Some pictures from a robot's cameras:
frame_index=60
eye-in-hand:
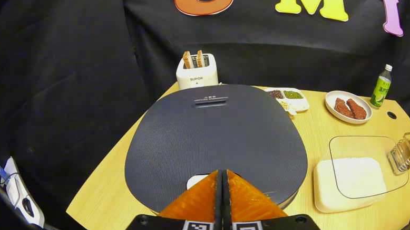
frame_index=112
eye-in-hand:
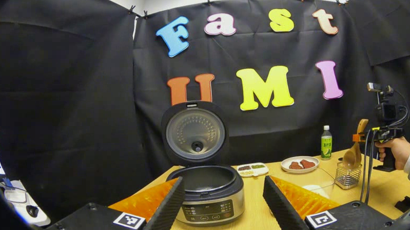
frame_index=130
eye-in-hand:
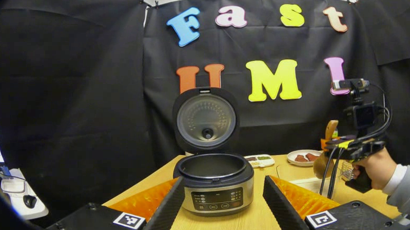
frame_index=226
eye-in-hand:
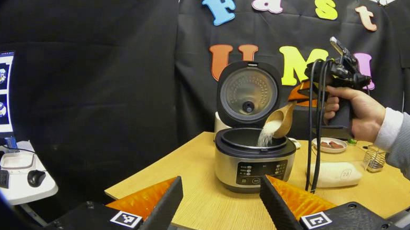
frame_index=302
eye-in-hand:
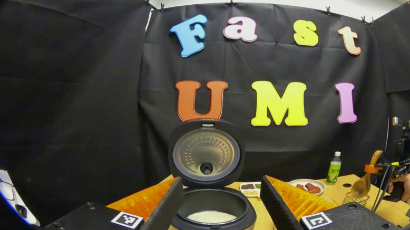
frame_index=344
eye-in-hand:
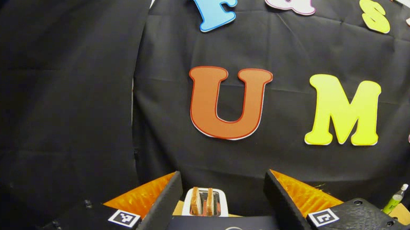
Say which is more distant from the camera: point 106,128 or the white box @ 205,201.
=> Looks like point 106,128.
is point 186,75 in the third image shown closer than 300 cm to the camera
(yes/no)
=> yes
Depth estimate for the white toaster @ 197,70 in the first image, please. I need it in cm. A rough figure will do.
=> Looks like 46 cm.
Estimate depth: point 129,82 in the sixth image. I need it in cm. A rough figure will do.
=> 66 cm or so.
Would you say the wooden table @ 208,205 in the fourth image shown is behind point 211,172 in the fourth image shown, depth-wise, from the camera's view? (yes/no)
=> no
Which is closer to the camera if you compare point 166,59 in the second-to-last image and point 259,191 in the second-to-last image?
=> I'd say point 259,191 in the second-to-last image.
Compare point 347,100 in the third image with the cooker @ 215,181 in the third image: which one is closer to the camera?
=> Pretty sure it's the cooker @ 215,181 in the third image.
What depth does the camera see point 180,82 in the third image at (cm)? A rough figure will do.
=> About 108 cm.
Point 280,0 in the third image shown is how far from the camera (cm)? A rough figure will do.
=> Somewhere near 88 cm.
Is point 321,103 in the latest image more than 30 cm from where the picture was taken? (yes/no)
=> yes
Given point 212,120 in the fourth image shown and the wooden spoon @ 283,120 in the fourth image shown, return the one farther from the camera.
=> Point 212,120 in the fourth image shown lies farther out.
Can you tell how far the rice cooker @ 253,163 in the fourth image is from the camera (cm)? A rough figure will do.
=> Depth: 36 cm.
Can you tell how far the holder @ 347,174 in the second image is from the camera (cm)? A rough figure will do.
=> 37 cm from the camera.
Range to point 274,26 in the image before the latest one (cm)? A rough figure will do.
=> 89 cm, roughly.
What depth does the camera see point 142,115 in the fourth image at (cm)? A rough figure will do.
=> It's 96 cm away.
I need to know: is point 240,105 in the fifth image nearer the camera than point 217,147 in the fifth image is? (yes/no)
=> no
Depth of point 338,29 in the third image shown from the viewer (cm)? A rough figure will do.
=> Its depth is about 77 cm.
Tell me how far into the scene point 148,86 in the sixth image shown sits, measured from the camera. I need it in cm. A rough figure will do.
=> Its depth is about 67 cm.
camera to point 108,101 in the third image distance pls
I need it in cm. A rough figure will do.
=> 89 cm or so.
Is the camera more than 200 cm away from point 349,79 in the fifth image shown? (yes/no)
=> no
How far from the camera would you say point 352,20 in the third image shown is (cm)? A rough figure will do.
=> Close to 70 cm.
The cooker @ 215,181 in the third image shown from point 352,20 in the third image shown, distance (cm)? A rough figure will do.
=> 154 cm or so.
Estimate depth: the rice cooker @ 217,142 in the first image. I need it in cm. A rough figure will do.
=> 18 cm, roughly.
